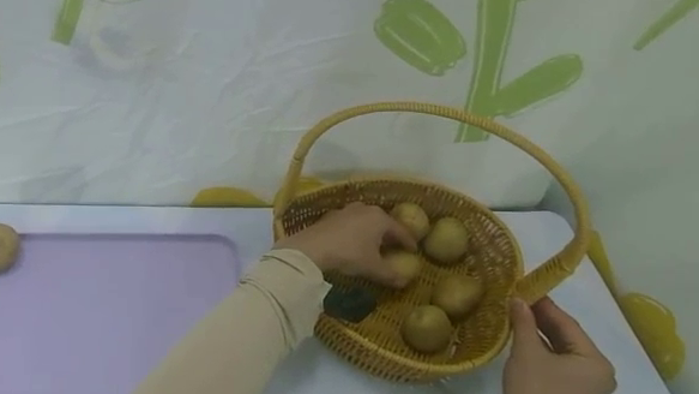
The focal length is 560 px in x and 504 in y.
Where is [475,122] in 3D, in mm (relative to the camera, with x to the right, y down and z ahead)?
(93, -65, 465)

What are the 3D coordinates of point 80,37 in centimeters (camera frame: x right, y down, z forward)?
(-25.8, -17.2, 49.4)

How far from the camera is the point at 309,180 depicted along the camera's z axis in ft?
2.333

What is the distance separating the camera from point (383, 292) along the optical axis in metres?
0.675

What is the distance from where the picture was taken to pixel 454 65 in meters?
0.613

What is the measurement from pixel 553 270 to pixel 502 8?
271 mm

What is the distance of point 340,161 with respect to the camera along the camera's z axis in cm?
69.0

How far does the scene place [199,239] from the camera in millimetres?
679

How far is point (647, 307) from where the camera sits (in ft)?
2.388

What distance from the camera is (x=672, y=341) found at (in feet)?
2.322

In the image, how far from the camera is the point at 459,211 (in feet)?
2.290

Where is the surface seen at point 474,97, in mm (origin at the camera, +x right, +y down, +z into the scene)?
(131, -121, 654)

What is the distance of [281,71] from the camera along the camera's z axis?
22.50 inches
